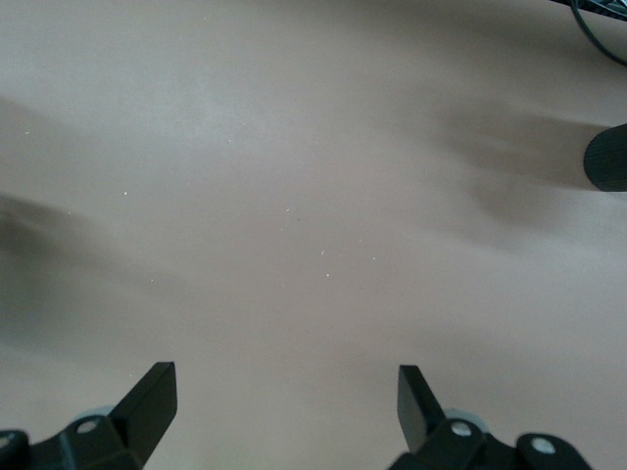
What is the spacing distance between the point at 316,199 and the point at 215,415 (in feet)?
1.330

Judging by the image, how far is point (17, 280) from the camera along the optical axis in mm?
638

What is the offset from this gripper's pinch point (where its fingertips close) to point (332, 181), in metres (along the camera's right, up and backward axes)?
(0.037, 0.146, -0.431)

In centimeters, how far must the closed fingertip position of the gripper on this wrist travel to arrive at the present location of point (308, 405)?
51.7

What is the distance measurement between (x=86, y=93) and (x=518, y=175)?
694 millimetres

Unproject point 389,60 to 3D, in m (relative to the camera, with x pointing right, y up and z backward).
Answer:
(0.112, 0.268, -0.574)

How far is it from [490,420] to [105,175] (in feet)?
2.446

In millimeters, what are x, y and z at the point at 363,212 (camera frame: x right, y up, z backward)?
(75, 37, -596)

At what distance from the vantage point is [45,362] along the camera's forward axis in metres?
0.650

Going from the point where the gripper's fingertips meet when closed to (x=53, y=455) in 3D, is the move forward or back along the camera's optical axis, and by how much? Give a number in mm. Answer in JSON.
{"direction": "back", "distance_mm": 63}

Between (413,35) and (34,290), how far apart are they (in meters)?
0.744

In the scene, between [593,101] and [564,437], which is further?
[564,437]

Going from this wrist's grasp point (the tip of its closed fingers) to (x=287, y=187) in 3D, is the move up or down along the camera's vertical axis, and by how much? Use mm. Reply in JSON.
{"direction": "up", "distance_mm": 137}

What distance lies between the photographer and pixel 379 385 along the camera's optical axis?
620mm

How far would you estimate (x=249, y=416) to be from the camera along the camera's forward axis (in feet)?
2.093

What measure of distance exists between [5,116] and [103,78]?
0.177 meters

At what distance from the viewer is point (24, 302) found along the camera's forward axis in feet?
2.104

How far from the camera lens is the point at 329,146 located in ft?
1.935

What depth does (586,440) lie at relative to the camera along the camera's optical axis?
0.609 m

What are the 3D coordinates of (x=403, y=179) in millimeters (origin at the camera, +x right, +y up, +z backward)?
(135, 88, -588)

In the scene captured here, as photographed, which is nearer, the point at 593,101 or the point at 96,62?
the point at 593,101

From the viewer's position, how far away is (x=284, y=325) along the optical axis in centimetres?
62.0

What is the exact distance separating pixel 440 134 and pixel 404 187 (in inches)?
3.81

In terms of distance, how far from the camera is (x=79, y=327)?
2.100 feet
